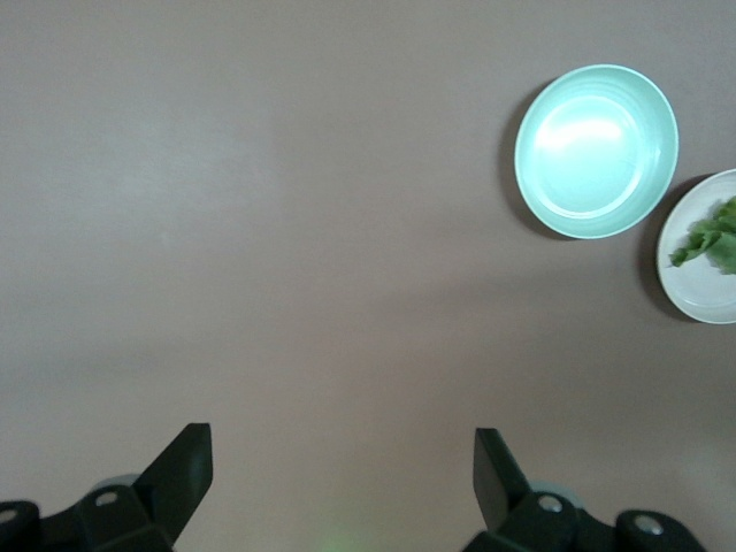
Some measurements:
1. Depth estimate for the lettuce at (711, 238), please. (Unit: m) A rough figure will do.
0.55 metres
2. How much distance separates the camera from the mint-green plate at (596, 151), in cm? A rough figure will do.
54 centimetres
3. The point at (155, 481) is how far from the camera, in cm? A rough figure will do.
12 centimetres
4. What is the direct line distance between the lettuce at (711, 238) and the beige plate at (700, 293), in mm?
79 millimetres
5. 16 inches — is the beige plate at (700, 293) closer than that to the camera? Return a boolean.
false
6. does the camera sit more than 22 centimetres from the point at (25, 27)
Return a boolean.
true
